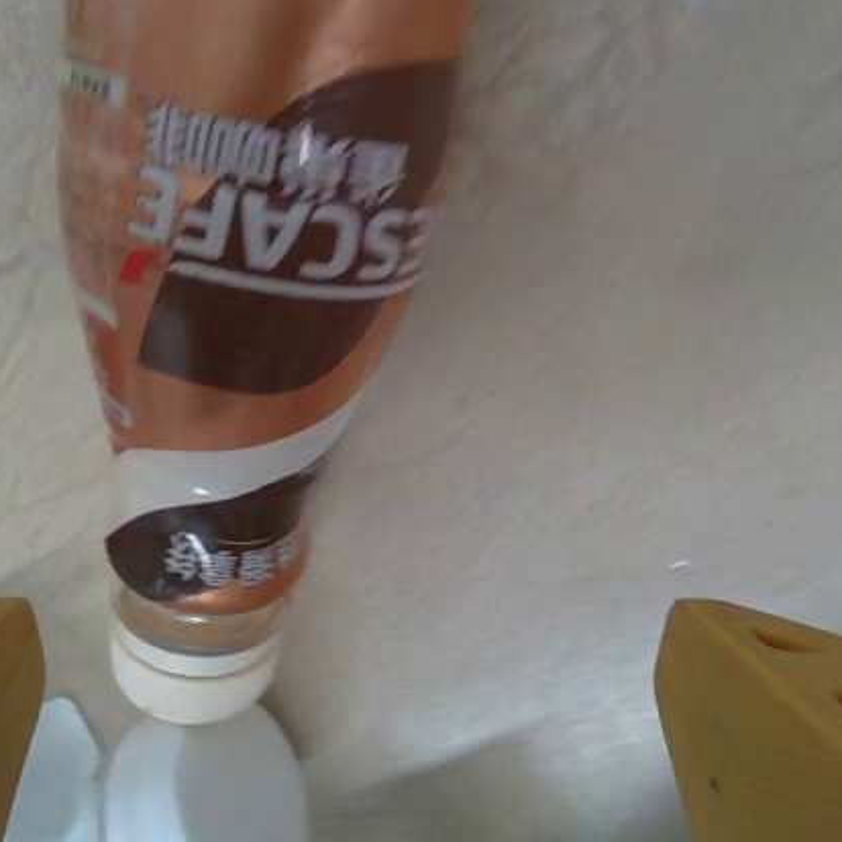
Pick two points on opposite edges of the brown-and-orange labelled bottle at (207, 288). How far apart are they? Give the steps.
Physical span: about 4.8 cm
Edges: (77, 283), (411, 296)
Apparent span = sqrt((411 - 77)^2 + (296 - 283)^2) = 334 px
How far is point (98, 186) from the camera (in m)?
0.104
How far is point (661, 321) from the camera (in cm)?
14.0
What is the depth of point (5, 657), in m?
0.086
